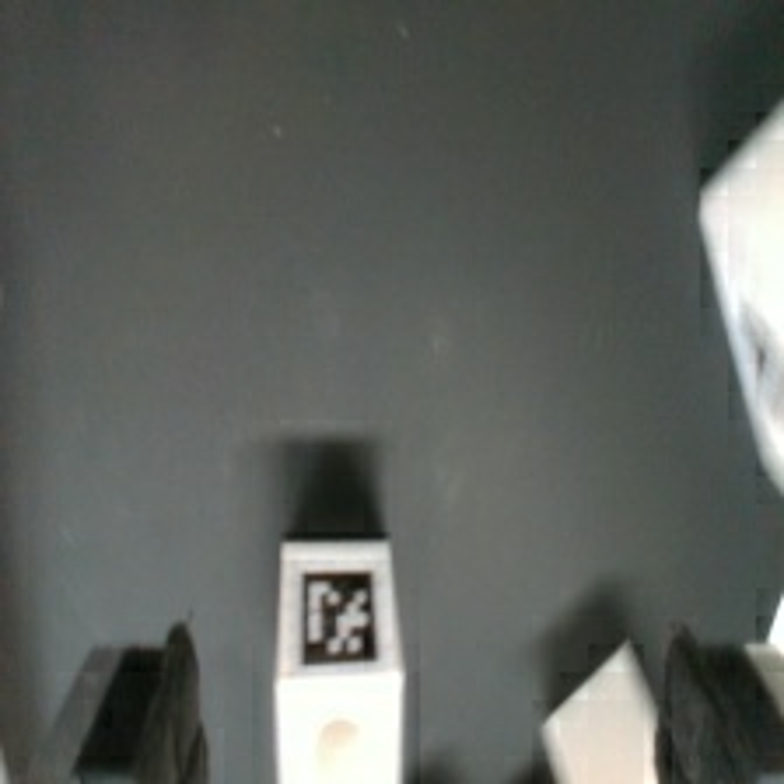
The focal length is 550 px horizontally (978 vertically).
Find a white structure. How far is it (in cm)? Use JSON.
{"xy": [740, 211], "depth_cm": 14.1}
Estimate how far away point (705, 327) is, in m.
0.157
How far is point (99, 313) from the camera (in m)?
0.135
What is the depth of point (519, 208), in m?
0.141
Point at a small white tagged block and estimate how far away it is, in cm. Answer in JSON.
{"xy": [337, 687], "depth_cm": 13.7}
